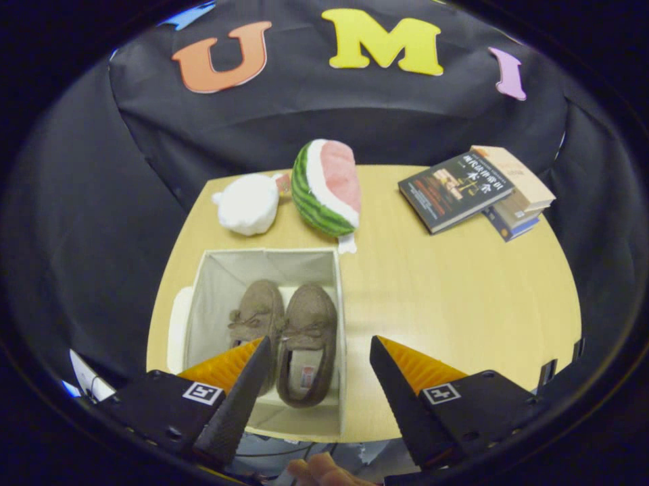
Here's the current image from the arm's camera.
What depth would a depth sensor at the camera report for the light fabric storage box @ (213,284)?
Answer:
0.282 m
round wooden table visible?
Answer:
yes
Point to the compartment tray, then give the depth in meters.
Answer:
no compartment tray visible
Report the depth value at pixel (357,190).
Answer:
0.446 m
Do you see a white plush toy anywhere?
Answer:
yes
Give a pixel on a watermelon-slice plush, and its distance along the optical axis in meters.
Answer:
(326,186), 0.401 m
